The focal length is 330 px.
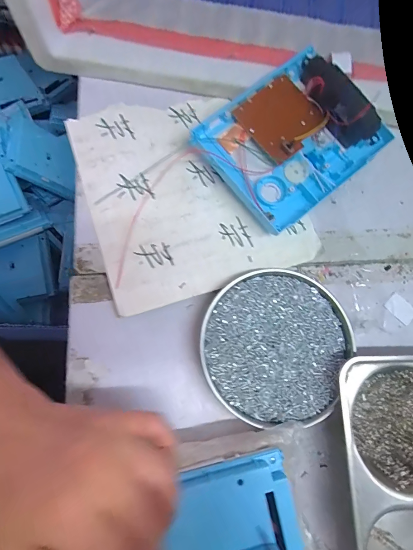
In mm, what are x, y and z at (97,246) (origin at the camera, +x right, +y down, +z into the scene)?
(-105, -27, 314)

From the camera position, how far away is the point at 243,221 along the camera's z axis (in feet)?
1.090

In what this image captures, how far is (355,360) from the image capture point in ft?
0.903

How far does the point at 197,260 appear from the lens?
31.6cm

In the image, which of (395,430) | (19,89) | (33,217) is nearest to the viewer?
(395,430)

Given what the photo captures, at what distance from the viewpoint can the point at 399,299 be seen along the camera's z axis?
33.4cm

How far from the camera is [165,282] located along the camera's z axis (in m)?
0.307

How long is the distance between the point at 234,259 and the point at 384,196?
0.184 m

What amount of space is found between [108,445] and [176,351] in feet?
0.396

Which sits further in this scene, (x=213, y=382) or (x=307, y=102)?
(x=307, y=102)

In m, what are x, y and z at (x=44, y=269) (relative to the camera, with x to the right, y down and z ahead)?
(-0.316, -0.011, 0.637)

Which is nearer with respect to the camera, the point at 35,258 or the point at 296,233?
the point at 296,233

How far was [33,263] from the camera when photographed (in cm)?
63.4

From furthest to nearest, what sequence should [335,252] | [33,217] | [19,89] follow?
1. [19,89]
2. [33,217]
3. [335,252]

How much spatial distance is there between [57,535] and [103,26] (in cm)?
44.1

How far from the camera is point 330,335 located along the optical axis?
0.981 ft

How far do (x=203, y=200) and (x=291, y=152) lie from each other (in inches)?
3.87

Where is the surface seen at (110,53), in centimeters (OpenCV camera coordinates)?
(-10.3, -23.8, 35.0)

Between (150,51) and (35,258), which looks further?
(35,258)

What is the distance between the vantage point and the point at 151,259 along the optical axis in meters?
0.312

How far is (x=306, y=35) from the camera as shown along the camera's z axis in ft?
1.209

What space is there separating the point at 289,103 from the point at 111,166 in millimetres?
192

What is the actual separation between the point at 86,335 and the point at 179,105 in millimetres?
264
